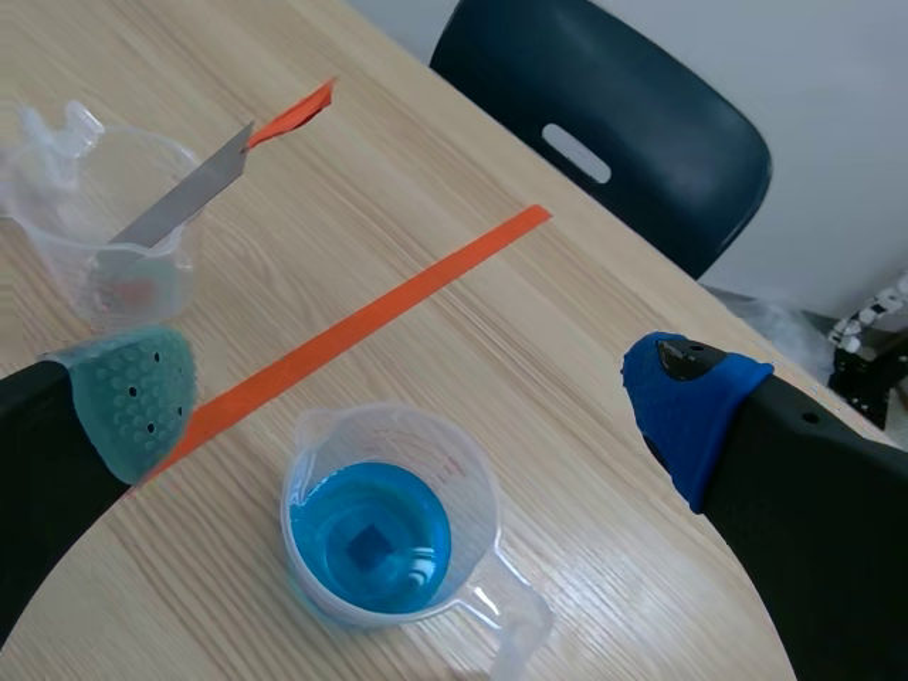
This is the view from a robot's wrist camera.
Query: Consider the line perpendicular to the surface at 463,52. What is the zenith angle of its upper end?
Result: 67°
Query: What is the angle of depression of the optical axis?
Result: 51°
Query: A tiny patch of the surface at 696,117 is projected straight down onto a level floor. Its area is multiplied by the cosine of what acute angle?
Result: 46°
